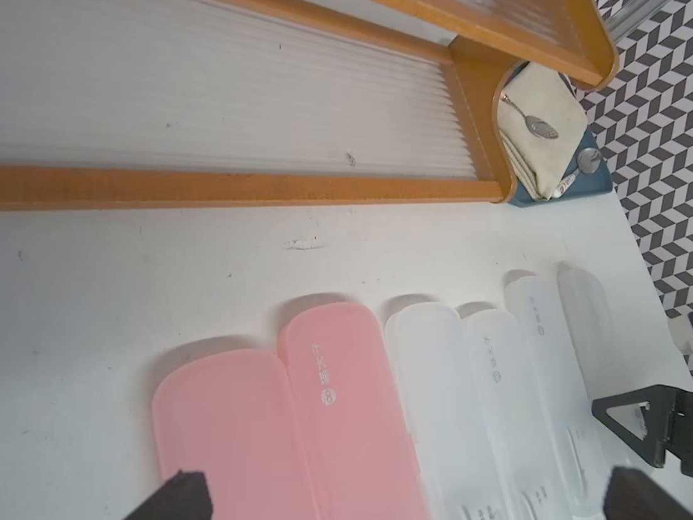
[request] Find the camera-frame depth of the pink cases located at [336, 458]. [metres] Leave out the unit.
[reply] 0.29
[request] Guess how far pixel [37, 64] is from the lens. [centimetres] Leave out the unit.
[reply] 27
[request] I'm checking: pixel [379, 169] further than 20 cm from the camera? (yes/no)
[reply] Yes.
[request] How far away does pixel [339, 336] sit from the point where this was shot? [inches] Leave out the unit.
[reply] 12
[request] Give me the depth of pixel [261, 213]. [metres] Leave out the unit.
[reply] 0.32
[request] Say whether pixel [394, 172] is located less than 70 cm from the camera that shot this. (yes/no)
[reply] Yes.
